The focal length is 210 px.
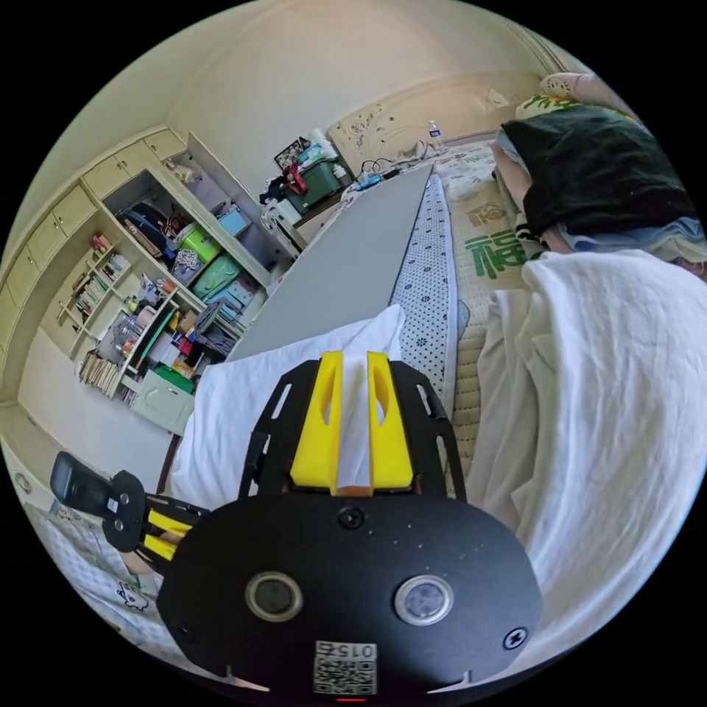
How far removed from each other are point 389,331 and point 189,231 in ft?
12.131

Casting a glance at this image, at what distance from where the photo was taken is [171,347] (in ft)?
8.002

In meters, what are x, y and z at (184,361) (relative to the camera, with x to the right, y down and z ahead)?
(-2.662, -0.003, 2.621)

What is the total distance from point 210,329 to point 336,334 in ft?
8.897

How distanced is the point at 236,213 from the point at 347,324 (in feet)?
13.156

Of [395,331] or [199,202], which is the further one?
[199,202]

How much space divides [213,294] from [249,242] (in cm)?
124.8

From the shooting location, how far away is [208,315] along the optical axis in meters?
2.090

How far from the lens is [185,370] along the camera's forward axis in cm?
260.9

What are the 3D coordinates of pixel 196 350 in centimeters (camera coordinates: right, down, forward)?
(-260.6, -17.2, 284.7)

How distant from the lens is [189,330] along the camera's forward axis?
247.1 cm

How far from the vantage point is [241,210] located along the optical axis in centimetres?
287.7

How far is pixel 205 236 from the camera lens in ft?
7.965

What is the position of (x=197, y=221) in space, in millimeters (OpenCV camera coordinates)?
(-2478, -2191, 2263)

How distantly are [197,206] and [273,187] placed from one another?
1.353m

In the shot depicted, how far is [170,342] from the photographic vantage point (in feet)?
7.964

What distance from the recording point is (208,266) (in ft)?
8.524

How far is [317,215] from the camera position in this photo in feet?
6.786

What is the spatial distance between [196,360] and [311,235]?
2637mm
